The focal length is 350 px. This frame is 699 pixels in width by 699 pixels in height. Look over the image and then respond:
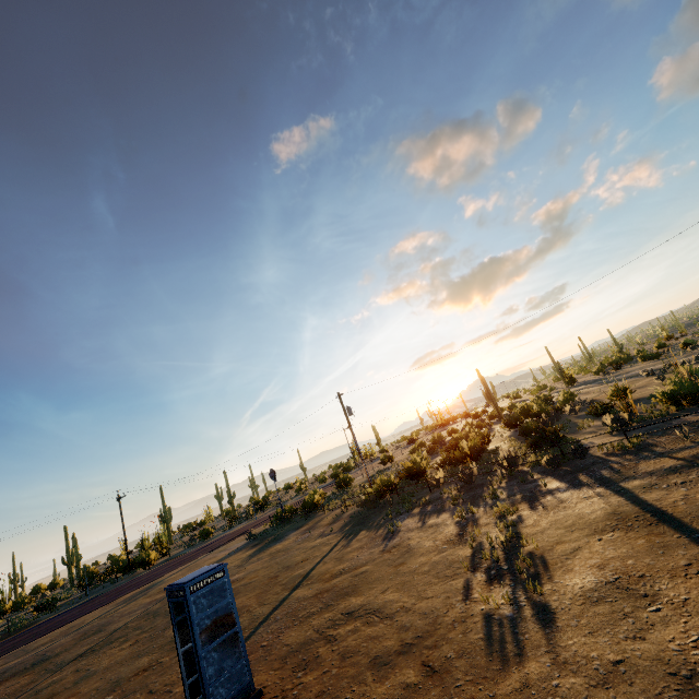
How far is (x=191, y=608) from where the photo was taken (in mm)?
7270

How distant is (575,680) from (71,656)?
20728 millimetres

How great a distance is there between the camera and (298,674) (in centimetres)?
774

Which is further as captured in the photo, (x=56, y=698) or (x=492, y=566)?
(x=56, y=698)

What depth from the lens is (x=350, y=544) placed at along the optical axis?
654 inches

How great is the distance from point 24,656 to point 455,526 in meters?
23.2

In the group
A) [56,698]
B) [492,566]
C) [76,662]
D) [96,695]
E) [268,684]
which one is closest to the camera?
[268,684]

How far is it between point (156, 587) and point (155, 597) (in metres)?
3.94

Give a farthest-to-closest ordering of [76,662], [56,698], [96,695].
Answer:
[76,662], [56,698], [96,695]

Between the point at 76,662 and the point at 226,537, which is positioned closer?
the point at 76,662

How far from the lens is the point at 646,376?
38.4 m

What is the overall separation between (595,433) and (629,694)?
19.4 m

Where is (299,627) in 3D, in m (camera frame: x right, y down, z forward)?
(-1.42, 7.96, 10.01)

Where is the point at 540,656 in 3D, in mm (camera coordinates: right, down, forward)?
(3070, 4952, 5629)

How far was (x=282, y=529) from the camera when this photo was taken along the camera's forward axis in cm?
2830

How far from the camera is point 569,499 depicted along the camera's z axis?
11.9 metres

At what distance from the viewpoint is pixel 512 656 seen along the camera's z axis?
5.88m

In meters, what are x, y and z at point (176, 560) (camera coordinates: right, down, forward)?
(-16.27, 19.86, 32.84)

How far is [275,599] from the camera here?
13047 mm

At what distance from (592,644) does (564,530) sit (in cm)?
495

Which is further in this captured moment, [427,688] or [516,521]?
[516,521]

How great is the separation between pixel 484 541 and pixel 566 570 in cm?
363

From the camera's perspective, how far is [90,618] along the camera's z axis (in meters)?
21.2
